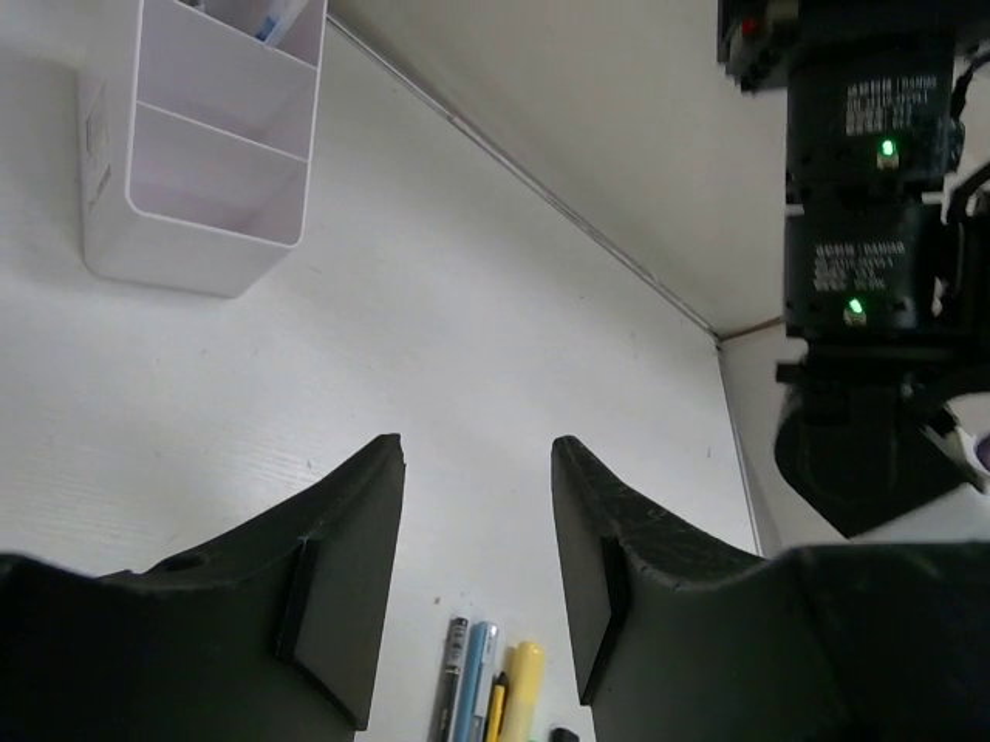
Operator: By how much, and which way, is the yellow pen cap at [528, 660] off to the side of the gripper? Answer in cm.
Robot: 2.7 cm right
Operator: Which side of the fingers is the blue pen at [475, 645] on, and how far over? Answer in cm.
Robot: 1.1 cm left
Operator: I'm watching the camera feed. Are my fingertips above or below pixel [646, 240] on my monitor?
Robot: below
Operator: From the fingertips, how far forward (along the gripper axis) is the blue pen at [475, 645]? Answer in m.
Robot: 0.041 m
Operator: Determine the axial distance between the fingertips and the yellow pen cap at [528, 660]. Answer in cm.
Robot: 3.6 cm
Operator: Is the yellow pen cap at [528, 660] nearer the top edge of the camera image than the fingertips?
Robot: no
